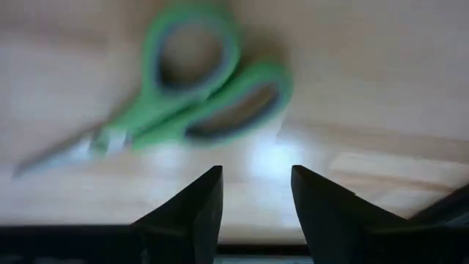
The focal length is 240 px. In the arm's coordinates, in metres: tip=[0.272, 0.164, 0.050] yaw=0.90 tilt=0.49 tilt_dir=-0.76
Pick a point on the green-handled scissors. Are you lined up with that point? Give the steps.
Green-handled scissors: pixel (183, 87)
Going straight down, the gripper lands at: (257, 109)
Error right in the picture ≈ -0.039 m
Error up in the picture ≈ 0.019 m
Picture right, in the arm's axes = (cos(yaw), sin(yaw)) = (cos(0.90), sin(0.90)) = (0.622, 0.783)
Picture up, in the arm's axes = (-sin(yaw), cos(yaw)) = (-0.783, 0.622)
Move = error right × picture right + error up × picture up = -0.039 × (0.622, 0.783) + 0.019 × (-0.783, 0.622) = (-0.039, -0.019) m
Goal = tip + move = (0.272, 0.164) + (-0.039, -0.019) = (0.233, 0.145) m
Distance to move = √((-0.039)² + (-0.019)²) = 0.043 m
Lined up (within 0.02 m)? 0.043 ≥ 0.02, so no
